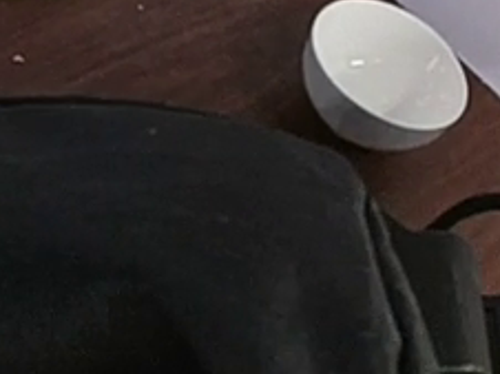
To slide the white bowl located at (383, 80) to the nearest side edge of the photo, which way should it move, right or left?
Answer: right
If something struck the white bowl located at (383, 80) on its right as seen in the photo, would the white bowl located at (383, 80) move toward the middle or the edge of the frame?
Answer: the middle
